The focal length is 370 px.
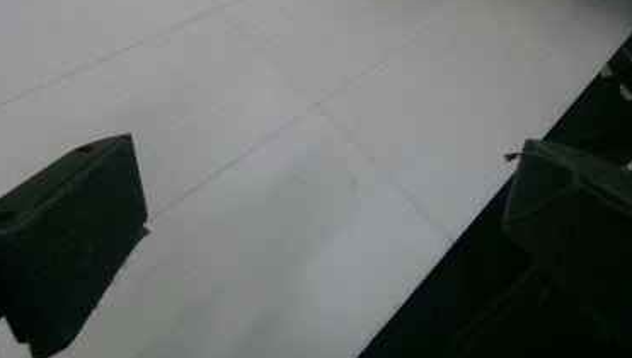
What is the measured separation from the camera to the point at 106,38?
204 millimetres

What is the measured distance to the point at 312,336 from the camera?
0.162 meters

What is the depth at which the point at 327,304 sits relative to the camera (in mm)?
170

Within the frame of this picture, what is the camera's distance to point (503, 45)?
0.948ft

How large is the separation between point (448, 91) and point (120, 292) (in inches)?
8.88

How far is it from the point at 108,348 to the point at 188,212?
0.210ft

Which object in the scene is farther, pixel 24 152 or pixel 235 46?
pixel 235 46

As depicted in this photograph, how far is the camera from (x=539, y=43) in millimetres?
302

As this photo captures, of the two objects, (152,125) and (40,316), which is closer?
(40,316)

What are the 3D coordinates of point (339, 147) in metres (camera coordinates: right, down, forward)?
(0.013, -0.018, 0.210)

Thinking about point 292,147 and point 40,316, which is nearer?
point 40,316

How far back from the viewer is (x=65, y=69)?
189 millimetres

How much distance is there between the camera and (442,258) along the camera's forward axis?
7.69 inches

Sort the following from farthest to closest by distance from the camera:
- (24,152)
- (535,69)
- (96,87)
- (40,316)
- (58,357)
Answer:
1. (535,69)
2. (96,87)
3. (24,152)
4. (58,357)
5. (40,316)

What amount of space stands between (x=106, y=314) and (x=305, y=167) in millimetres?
114

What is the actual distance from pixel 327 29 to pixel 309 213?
5.25 inches

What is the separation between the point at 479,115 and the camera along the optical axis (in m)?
0.249

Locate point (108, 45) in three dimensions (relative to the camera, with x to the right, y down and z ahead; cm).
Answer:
(-11.7, -7.5, 20.2)

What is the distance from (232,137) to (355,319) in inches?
4.34

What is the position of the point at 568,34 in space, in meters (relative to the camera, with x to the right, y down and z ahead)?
(0.210, -0.120, 0.318)

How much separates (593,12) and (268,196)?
352 millimetres

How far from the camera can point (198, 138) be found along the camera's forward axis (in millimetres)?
191

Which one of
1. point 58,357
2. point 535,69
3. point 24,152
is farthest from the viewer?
point 535,69
